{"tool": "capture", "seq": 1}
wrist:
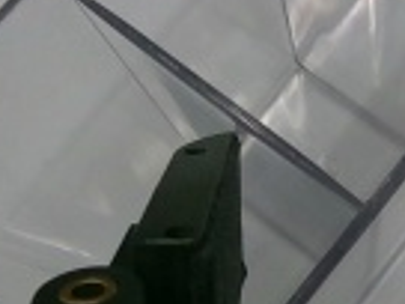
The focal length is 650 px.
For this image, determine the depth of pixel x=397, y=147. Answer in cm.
18.6 cm
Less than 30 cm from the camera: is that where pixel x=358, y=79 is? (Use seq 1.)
Yes
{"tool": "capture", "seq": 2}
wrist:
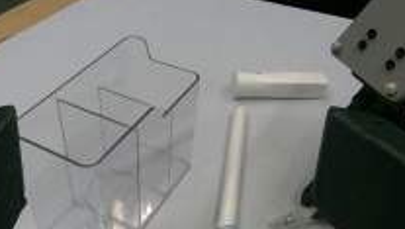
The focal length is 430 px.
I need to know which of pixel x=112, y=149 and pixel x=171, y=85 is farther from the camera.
Pixel x=171, y=85
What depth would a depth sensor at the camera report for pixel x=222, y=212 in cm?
30.6 cm
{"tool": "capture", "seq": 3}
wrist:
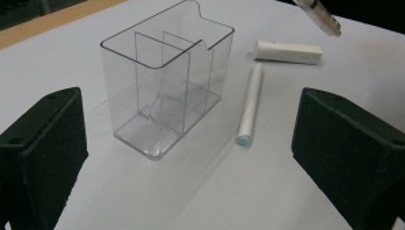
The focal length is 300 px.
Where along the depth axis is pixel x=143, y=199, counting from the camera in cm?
24.3 cm
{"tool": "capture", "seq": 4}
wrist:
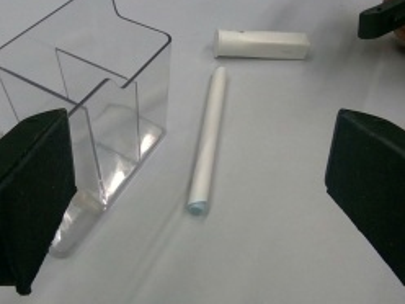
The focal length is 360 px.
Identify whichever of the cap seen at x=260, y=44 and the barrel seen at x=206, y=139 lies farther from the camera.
The cap
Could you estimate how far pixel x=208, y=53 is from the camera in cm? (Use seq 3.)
27.0 cm
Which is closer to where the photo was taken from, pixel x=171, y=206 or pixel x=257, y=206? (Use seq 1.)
Pixel x=171, y=206
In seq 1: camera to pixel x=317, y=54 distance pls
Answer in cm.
20.3 cm
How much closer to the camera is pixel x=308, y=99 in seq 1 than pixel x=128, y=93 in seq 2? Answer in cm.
12.7 cm
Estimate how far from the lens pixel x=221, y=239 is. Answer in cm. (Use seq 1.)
9.2 cm
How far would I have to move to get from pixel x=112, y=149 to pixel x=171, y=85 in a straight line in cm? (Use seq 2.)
10.9 cm
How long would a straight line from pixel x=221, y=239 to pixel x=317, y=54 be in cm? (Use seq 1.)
12.4 cm
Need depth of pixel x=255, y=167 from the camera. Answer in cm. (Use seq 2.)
36.1 cm
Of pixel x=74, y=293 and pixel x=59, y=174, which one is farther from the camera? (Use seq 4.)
Pixel x=74, y=293
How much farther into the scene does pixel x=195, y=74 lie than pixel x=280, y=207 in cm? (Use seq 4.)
7.7 cm
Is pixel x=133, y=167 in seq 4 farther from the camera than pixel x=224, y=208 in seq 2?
No
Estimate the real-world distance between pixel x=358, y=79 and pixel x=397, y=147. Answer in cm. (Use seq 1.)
2.5 cm
